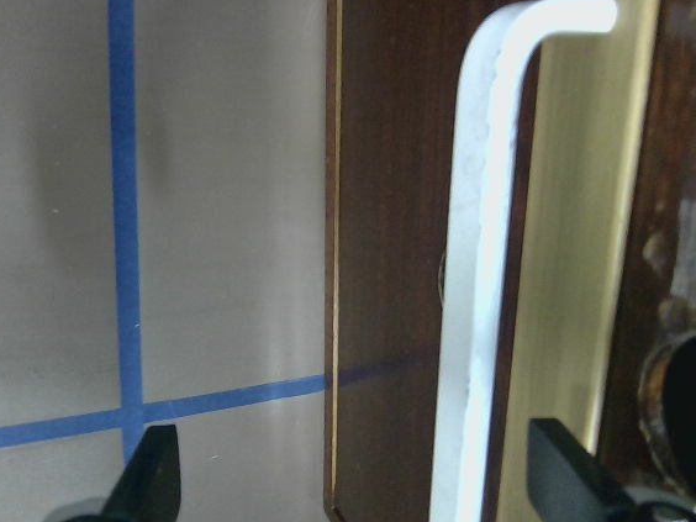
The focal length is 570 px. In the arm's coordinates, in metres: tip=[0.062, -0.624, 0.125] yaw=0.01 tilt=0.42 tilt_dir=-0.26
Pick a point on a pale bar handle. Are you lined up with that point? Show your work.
Pale bar handle: pixel (481, 264)
Going straight down, the gripper lands at: (224, 293)
Error right in the image ≈ 0.021 m
Error up in the image ≈ 0.054 m
Image right, in the arm's axes = (cos(yaw), sin(yaw)) = (cos(0.01), sin(0.01)) = (1.000, 0.010)
Image up, in the arm's axes = (-sin(yaw), cos(yaw)) = (-0.010, 1.000)
Move = error right × image right + error up × image up = 0.021 × (1.000, 0.010) + 0.054 × (-0.010, 1.000) = (0.020, 0.054) m
New position = tip + move = (0.062, -0.624) + (0.020, 0.054) = (0.082, -0.570) m
Distance to move = √(0.020² + 0.054²) = 0.058 m
Lined up (within 0.02 m)? 0.058 ≥ 0.02, so no
